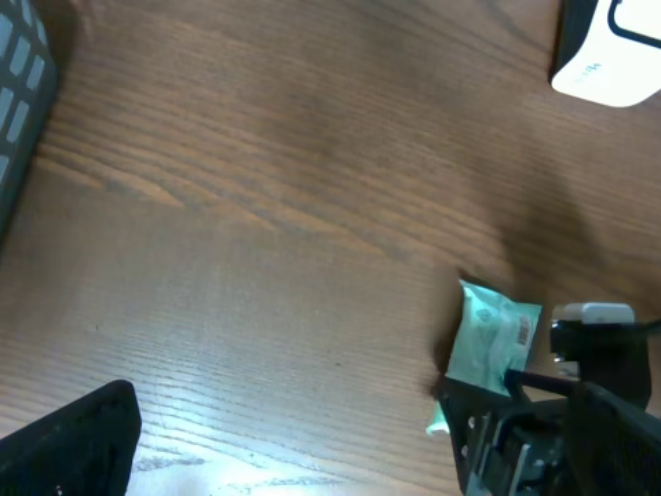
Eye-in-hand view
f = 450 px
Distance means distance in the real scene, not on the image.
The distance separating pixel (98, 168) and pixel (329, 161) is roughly 177 mm.
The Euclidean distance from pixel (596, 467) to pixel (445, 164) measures 322 mm.
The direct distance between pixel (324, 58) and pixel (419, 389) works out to 285 mm.
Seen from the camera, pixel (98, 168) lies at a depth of 344 mm.
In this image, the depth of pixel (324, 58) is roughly 371 mm.
